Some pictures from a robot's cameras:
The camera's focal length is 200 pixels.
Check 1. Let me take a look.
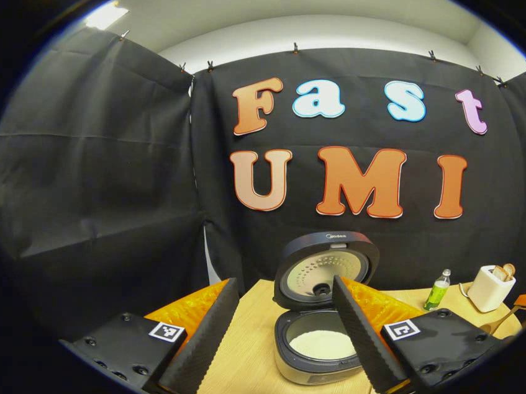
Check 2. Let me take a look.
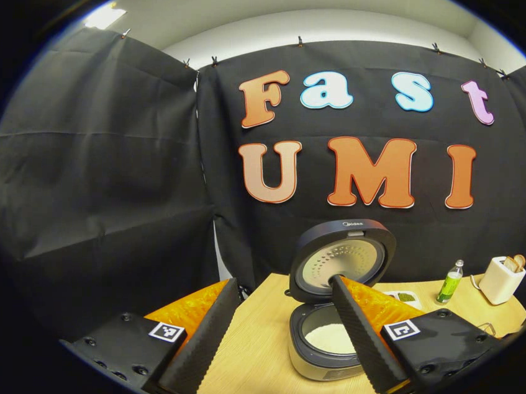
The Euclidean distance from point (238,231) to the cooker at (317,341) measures 779 millimeters.
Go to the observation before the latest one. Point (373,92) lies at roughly 637 millimeters from the camera.
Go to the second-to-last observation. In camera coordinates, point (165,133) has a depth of 850 millimeters.
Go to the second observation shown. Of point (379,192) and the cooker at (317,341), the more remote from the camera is point (379,192).
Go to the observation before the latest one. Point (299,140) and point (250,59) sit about 637 millimeters from each other.
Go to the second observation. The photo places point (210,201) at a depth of 1058 millimeters.
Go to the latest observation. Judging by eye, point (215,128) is 971 millimeters from the camera.
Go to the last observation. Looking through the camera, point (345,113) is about 686 millimeters away.
